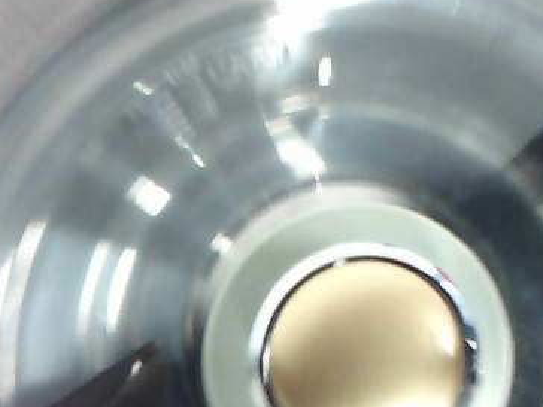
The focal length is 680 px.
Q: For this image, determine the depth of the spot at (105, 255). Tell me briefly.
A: That's 9 inches.
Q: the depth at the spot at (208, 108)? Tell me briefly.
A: Somewhere near 9 inches.
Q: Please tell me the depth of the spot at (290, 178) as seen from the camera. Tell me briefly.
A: Roughly 11 inches from the viewpoint.
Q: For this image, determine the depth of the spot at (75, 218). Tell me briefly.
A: Close to 9 inches.
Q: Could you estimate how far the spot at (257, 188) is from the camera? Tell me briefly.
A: Roughly 11 inches from the viewpoint.
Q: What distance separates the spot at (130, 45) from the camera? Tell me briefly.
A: Roughly 8 inches.
